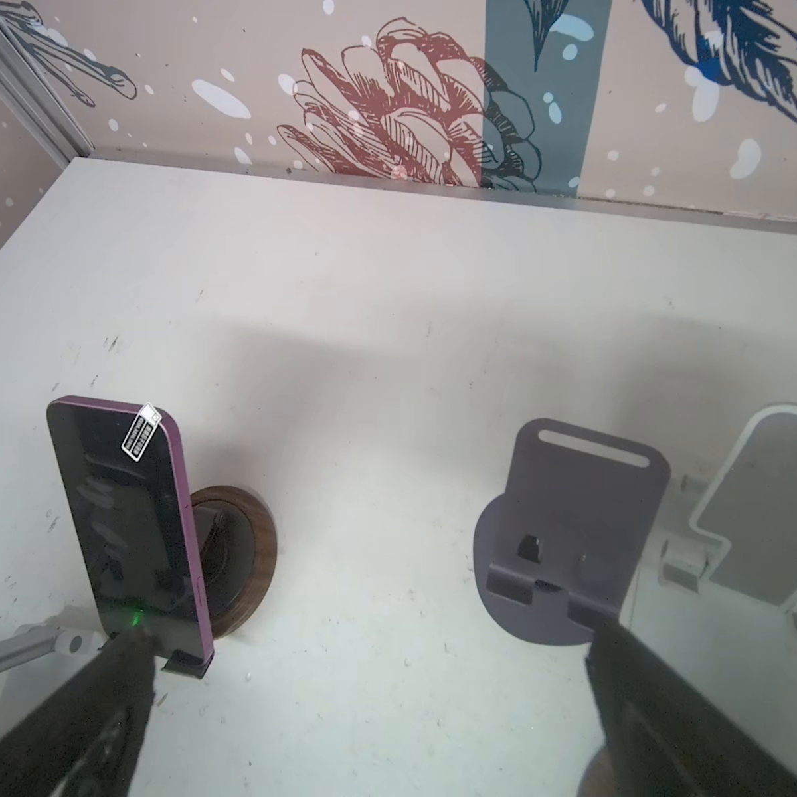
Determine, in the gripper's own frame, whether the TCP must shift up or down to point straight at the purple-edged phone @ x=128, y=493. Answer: Down
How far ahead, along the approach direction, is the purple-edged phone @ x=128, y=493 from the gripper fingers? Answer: 11.2 centimeters
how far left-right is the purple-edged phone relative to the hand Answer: Left by 12.2 centimeters
